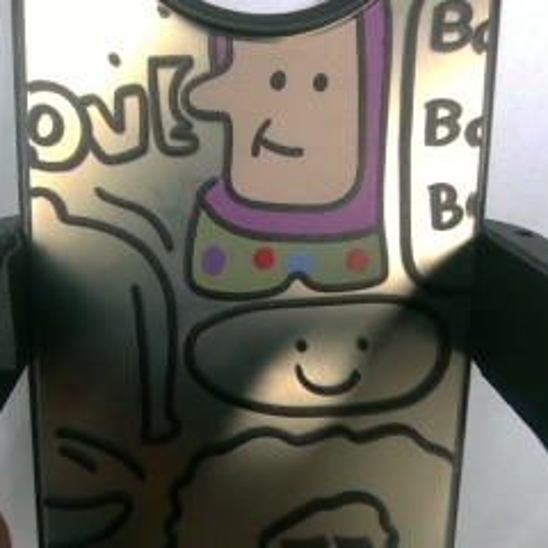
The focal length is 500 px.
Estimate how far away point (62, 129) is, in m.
0.075
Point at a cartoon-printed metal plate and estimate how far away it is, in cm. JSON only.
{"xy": [254, 165], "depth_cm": 7.8}
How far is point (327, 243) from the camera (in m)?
0.079
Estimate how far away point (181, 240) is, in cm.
7.7
